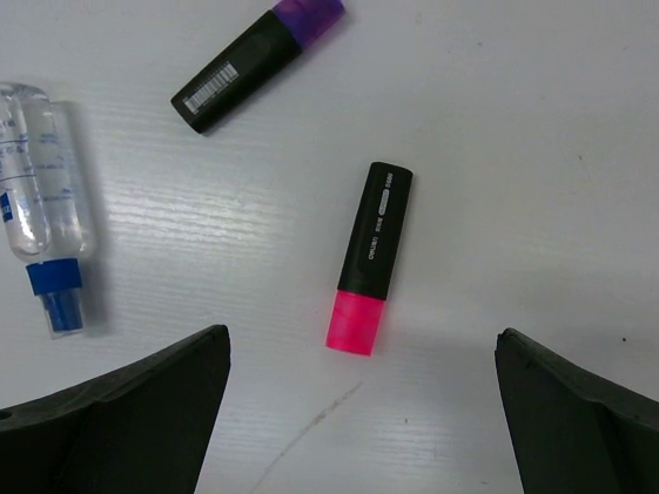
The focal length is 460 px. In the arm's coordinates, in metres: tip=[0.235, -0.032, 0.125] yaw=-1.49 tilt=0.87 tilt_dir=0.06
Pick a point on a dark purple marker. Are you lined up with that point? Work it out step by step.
Dark purple marker: at (294, 24)
Going straight down, the gripper lands at: (364, 313)
Offset right in the picture ≈ -0.038 m
Offset up in the picture ≈ 0.153 m
Picture right, in the arm's axes = (cos(yaw), sin(yaw)) = (cos(-1.49), sin(-1.49)) = (0.081, -0.997)
Picture up, in the arm's axes = (-sin(yaw), cos(yaw)) = (0.997, 0.081)
Move = offset right × picture right + offset up × picture up = -0.038 × (0.081, -0.997) + 0.153 × (0.997, 0.081) = (0.149, 0.050) m
Target = tip + move = (0.235, -0.032) + (0.149, 0.050) = (0.384, 0.018) m
Length of the move = √(0.149² + 0.050²) = 0.157 m
Lined up (within 0.02 m)? 0.157 ≥ 0.02, so no
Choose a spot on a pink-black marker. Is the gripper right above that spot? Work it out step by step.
Pink-black marker: at (377, 229)
Going straight down, the gripper lands at: (364, 313)
Offset right in the picture ≈ 0.007 m
Offset up in the picture ≈ 0.045 m
Picture right, in the arm's axes = (cos(yaw), sin(yaw)) = (cos(-1.49), sin(-1.49)) = (0.081, -0.997)
Picture up, in the arm's axes = (-sin(yaw), cos(yaw)) = (0.997, 0.081)
Move = offset right × picture right + offset up × picture up = 0.007 × (0.081, -0.997) + 0.045 × (0.997, 0.081) = (0.045, -0.003) m
Target = tip + move = (0.235, -0.032) + (0.045, -0.003) = (0.280, -0.035) m
Length of the move = √(0.045² + (-0.003)²) = 0.045 m
Lined up (within 0.02 m)? 0.045 ≥ 0.02, so no
